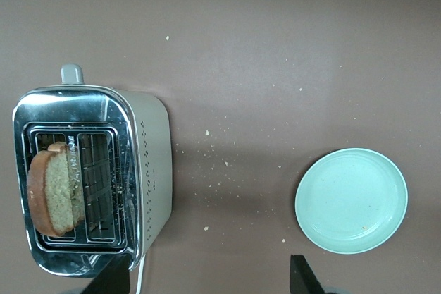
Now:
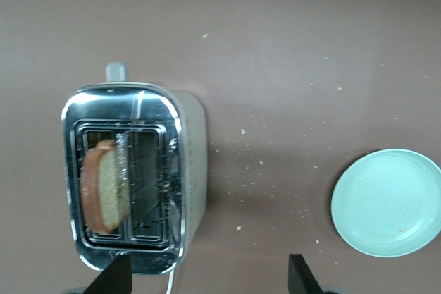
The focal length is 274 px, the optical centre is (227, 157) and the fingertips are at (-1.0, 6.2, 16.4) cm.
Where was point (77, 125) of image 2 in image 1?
[27, 127]
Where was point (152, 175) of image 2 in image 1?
[109, 177]
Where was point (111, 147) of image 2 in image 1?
[63, 149]
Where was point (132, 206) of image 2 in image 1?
[88, 208]
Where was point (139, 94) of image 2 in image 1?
[89, 96]
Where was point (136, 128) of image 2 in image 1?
[88, 130]
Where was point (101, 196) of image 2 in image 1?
[50, 198]
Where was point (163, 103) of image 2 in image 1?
[114, 105]
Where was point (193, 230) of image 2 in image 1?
[154, 231]
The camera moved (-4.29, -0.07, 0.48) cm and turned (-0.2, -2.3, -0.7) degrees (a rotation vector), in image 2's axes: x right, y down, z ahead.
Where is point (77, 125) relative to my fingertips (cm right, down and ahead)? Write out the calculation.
In image 1: (27, 127)
Lens distortion: small
Without the rotation = (27, 127) rotated by (0.2, 2.3, 0.7) degrees = (44, 125)
Shift in x = 44 - 77 = -33 px
Pixels from centre = 44 - 227 = -183 px
Depth = (focal length * move right - pixels from centre * move ahead) / shift = (274 * (-4.29) - (-183) * 0.48) / (-33) = (-1175.46 - (-87.84)) / (-33) = -1087.62 / (-33) = 33.0 cm
Right of the camera ~ -18.3 cm
Down from the camera ~ -3.9 cm
From the fingertips = (right, down, depth) - fingertips = (-18.3, -3.9, 33.0) - (-1.0, 6.2, 16.4) = (-17.3, -10.1, 16.6) cm
If I closed now, would that point be between the fingertips? no
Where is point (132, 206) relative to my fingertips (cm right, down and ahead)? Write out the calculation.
In image 1: (88, 208)
Lens distortion: small
Without the rotation = (88, 208) rotated by (0.2, 2.3, 0.7) degrees = (101, 204)
Shift in x = 101 - 132 = -31 px
Pixels from centre = 101 - 227 = -126 px
Depth = (focal length * move right - pixels from centre * move ahead) / shift = (274 * (-4.29) - (-126) * 0.48) / (-31) = (-1175.46 - (-60.48)) / (-31) = -1114.98 / (-31) = 36.0 cm
Right of the camera = (x - centre x) * depth / focal length = (132 - 227) * 36.0 / 274 = -12.5 cm
Down from the camera = (y - centre y) * depth / focal length = (206 - 157) * 36.0 / 274 = 6.4 cm
From the fingertips = (right, down, depth) - fingertips = (-12.5, 6.4, 36.0) - (-1.0, 6.2, 16.4) = (-11.5, 0.2, 19.6) cm
If I closed now, would that point be between the fingertips? no
